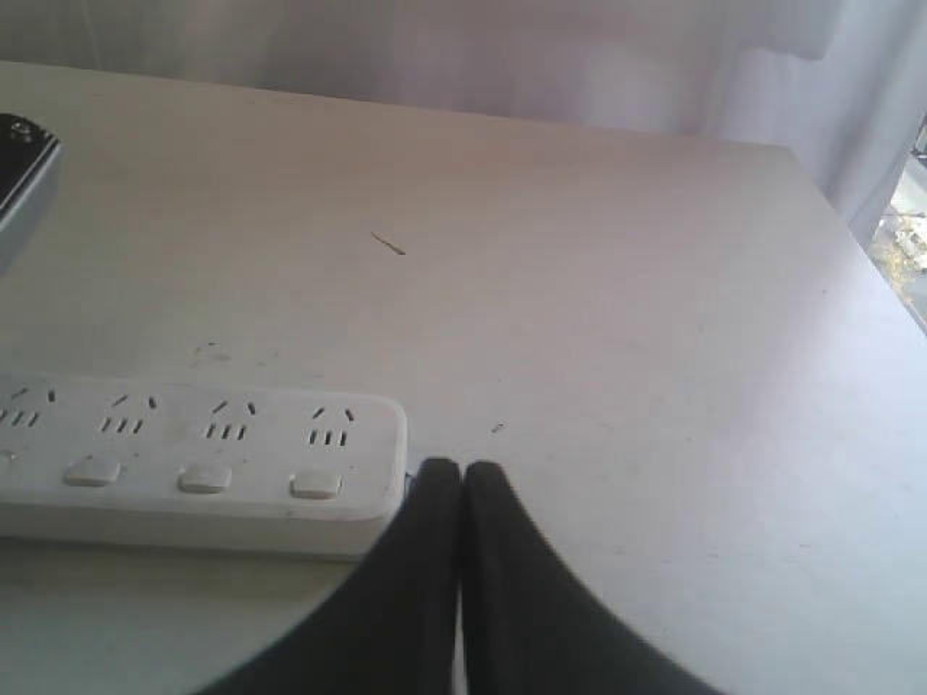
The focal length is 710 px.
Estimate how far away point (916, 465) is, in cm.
36.6
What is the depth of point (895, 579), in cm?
30.6
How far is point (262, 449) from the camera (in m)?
0.28
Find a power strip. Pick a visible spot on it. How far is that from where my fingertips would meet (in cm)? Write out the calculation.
Where the fingertips would meet: pixel (458, 506), depth: about 12.0 cm
Power strip: pixel (120, 462), depth: about 27.1 cm
Forward = object depth - fingertip depth = 27.1 - 12.0 = 15.1 cm
Right of the fingertips: about -12.8 cm
Down from the fingertips: about 2.3 cm
Straight-line distance = sqrt(forward^2 + right^2 + down^2) = sqrt(15.1^2 + (-12.8)^2 + 2.3^2) = 19.9 cm
